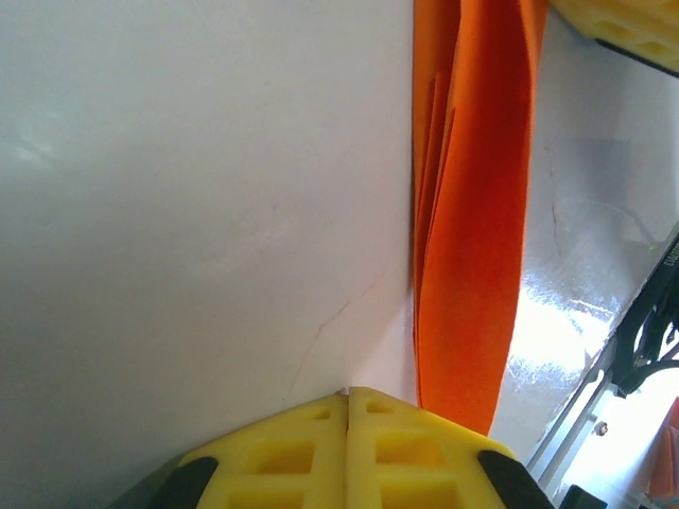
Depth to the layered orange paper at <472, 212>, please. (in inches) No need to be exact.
about 4 in

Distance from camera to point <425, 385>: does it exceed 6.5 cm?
yes

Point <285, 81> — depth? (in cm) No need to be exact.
about 6 cm

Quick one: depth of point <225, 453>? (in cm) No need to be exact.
about 6 cm

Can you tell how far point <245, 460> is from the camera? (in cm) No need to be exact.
about 6 cm

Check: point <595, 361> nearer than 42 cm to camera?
yes

